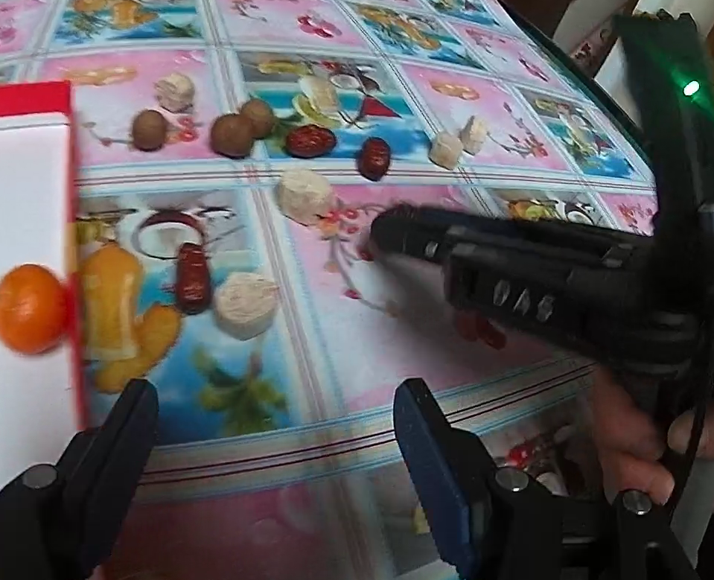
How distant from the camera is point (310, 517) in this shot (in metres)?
0.150

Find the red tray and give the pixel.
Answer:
[74, 199]

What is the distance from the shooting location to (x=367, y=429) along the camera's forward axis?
0.584 ft

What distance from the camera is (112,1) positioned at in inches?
12.45

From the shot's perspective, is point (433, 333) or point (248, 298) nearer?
point (248, 298)

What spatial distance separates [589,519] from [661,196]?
85 mm

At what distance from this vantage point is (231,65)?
0.294 meters

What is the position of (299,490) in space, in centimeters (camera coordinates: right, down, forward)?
(-1.9, 7.3, 15.5)

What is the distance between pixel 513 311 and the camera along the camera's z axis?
0.129 meters

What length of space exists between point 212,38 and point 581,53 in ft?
4.989

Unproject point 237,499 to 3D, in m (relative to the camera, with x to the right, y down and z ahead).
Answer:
(-0.040, 0.074, 0.146)

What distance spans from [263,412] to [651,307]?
0.450 ft

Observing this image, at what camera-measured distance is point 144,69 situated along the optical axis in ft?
0.867

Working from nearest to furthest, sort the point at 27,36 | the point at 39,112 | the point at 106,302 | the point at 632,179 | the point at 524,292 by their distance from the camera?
the point at 524,292 < the point at 106,302 < the point at 39,112 < the point at 27,36 < the point at 632,179

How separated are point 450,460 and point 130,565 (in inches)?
4.46

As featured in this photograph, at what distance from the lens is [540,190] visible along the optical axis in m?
0.327

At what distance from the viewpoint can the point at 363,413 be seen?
7.14 inches

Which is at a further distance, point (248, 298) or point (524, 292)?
point (248, 298)
